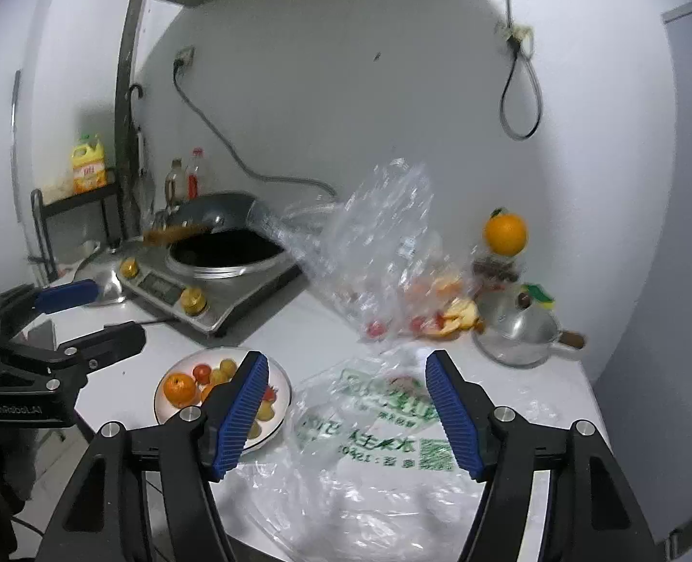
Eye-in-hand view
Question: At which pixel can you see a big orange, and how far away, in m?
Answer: [505, 233], 0.53 metres

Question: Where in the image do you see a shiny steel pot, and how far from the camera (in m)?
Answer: [520, 332], 0.43 metres

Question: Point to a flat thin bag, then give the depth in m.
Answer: [379, 423], 0.34 metres

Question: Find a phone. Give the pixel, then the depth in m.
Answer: I don't see any phone in this image.

